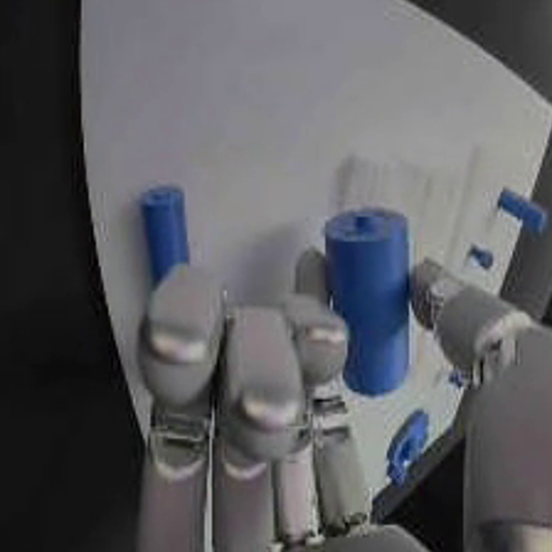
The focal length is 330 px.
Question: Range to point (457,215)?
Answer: About 21.1 centimeters.

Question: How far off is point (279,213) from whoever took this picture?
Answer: About 14.6 centimeters.

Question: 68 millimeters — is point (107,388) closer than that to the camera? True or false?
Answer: False.

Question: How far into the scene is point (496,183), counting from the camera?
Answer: About 22.4 centimeters.

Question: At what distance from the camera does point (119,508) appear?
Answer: About 16.2 centimeters.

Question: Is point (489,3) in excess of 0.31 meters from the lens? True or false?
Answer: False.

